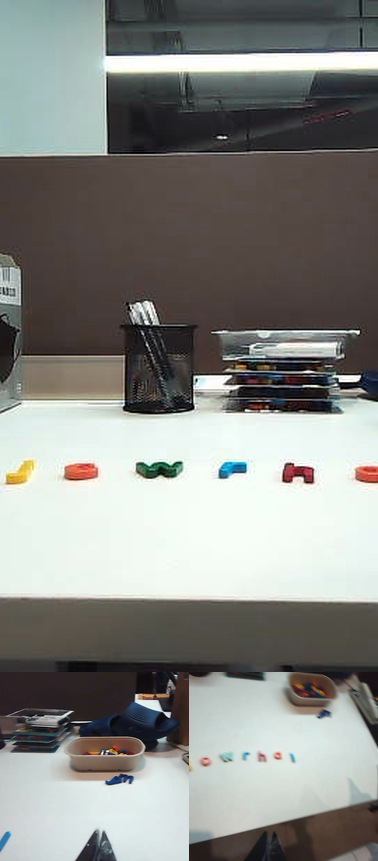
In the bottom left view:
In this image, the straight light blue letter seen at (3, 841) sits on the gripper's left.
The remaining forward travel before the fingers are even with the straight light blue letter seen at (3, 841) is 10 centimeters.
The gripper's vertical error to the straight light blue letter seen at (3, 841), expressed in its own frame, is 14 centimeters down.
